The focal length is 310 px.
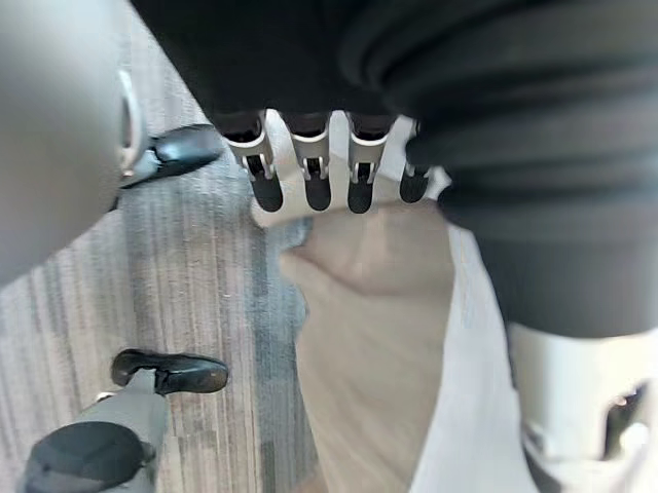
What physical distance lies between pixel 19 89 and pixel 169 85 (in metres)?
0.466

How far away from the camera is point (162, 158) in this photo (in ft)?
1.627

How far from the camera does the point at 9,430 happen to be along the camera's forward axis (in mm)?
518

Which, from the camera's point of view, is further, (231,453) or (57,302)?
(231,453)

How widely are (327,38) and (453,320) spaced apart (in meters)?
0.176

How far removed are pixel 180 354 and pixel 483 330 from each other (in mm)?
569

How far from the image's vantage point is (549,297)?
0.064 meters

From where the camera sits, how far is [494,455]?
0.167 meters

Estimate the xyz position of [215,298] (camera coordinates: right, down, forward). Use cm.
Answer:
(-22.9, 7.9, 58.2)

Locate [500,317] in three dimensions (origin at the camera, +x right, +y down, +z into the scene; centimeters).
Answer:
(4.0, 1.5, 7.8)

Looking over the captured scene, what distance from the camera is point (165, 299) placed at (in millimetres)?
559

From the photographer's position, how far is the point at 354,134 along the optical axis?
123 millimetres

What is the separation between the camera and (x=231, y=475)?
0.647m

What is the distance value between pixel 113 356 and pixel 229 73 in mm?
643

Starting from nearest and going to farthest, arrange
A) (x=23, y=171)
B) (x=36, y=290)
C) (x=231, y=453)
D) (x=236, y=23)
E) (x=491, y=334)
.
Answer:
(x=236, y=23), (x=23, y=171), (x=491, y=334), (x=36, y=290), (x=231, y=453)

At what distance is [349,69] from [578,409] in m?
0.092

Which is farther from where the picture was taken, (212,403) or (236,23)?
(212,403)

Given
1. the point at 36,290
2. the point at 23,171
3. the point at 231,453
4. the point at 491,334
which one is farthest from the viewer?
the point at 231,453

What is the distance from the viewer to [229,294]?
1.932ft

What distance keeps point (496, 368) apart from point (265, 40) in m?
0.181

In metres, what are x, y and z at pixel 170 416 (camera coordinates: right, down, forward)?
(-0.318, 0.305, 0.593)

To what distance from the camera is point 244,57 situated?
6.6cm

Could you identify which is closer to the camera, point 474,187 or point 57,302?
point 474,187
